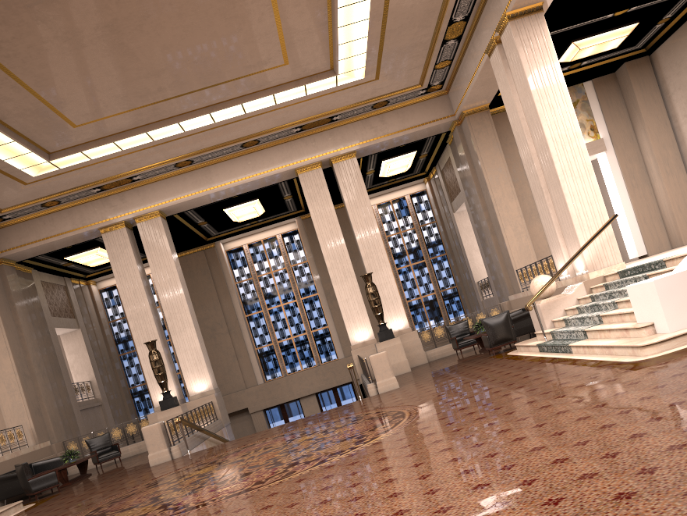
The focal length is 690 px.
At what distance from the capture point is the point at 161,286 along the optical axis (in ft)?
64.0

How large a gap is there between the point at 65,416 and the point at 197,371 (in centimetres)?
459

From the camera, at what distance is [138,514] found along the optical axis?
808cm

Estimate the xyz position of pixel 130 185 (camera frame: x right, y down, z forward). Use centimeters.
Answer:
(-593, -199, 1965)

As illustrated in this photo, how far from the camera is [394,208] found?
2728 cm

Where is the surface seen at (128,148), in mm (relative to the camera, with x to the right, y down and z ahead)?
(-5238, -2631, 17250)

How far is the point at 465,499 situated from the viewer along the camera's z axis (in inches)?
170

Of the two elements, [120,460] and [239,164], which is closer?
[120,460]

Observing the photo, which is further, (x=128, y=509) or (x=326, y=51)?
(x=326, y=51)

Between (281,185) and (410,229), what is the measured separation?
713 cm

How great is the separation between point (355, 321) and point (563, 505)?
1582 centimetres

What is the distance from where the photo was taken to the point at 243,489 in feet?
24.4

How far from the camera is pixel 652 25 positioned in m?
17.7

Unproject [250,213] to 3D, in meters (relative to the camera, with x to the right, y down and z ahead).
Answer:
(-3.10, -1.46, 23.37)

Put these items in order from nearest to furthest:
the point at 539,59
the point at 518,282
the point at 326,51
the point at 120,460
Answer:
the point at 539,59
the point at 326,51
the point at 120,460
the point at 518,282

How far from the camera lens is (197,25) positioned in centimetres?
1288

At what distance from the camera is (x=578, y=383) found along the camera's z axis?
745 centimetres

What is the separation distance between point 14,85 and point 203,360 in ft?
29.2

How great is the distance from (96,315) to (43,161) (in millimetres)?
10795

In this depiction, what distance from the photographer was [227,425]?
19173 millimetres

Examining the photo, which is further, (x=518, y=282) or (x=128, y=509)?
(x=518, y=282)

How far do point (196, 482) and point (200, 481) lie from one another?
3.2 inches

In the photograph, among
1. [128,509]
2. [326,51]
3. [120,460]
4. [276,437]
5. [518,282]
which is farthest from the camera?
[518,282]
